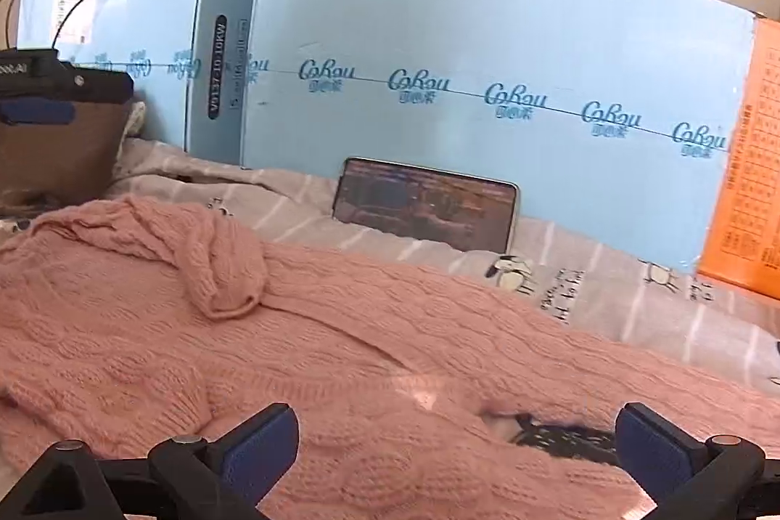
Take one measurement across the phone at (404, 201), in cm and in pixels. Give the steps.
Actual span ≈ 15.8 cm
Opposite edges: (337, 190), (515, 221)
Apparent span = √((515 − 337)² + (221 − 190)²) = 181 px
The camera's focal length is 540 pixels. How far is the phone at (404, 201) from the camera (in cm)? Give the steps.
Distance from the camera = focal length × actual span ÷ apparent span = 540 × 15.8 ÷ 181 = 47.1 cm
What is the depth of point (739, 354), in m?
0.32
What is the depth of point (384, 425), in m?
0.22
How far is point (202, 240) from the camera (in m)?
0.33
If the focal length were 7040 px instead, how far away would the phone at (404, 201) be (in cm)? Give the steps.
Distance from the camera = focal length × actual span ÷ apparent span = 7040 × 15.8 ÷ 181 = 614.5 cm
